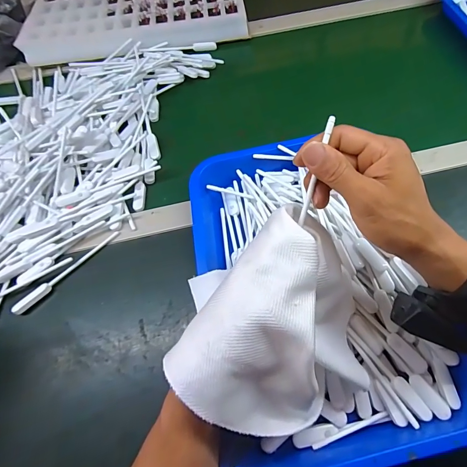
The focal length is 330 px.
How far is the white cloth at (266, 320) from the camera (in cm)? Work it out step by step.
Edge pixels: (328, 233), (192, 411)
Physical size ≈ 19.2 cm
Size in pixels = √((328 − 192)² + (411 − 233)²) = 224 px
Depth = focal length × physical size ÷ size in pixels = 330 × 19.2 ÷ 224 = 28.3 cm
